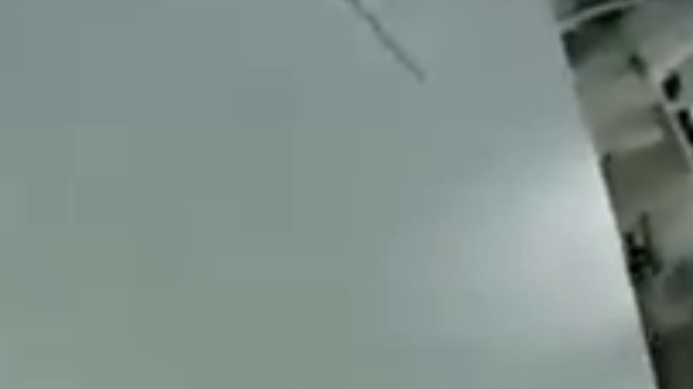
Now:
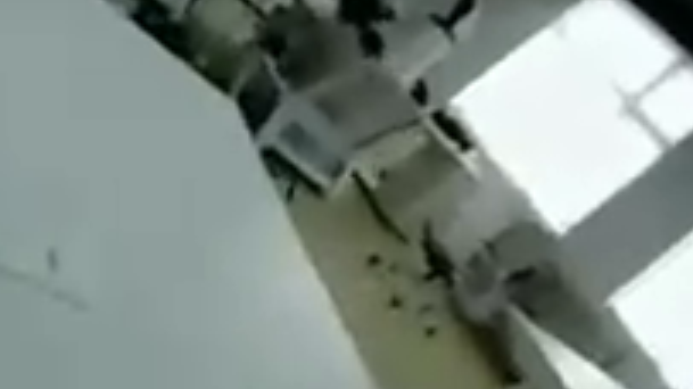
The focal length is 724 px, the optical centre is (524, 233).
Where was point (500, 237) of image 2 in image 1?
out of view
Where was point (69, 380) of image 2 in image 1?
[386, 146]
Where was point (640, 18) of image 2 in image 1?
out of view
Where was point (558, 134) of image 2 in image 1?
out of view
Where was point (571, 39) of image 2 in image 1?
out of view
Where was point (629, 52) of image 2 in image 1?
out of view
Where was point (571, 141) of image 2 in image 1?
out of view
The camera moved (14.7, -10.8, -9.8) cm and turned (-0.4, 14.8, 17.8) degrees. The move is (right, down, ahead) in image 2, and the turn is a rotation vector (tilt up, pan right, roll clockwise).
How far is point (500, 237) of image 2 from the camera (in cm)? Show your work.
In image 1: out of view, so can't triangulate
Depth ≈ 500.2 cm
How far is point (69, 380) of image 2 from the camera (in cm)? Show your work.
In image 1: (386, 146)
Lens distortion: too large to triangulate
Depth ≈ 41.2 cm
